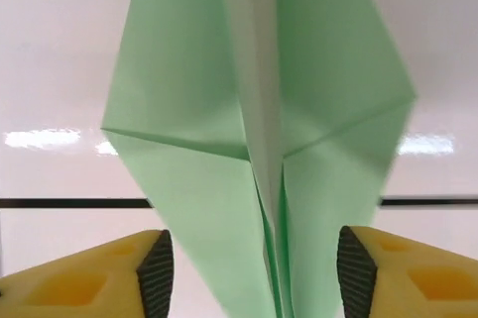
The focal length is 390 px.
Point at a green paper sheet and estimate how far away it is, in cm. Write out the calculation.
Pixel: (261, 99)
Endpoints: (117, 62), (402, 130)
Span in the image = √((402 - 117)² + (130 - 62)²) = 293 px
Actual span ≈ 10.5 cm
Depth = focal length × actual span / span in the image = 390 × 10.5 / 293 = 14.0 cm
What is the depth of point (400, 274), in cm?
6.6
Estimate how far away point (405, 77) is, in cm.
14.1
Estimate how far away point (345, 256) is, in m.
0.092
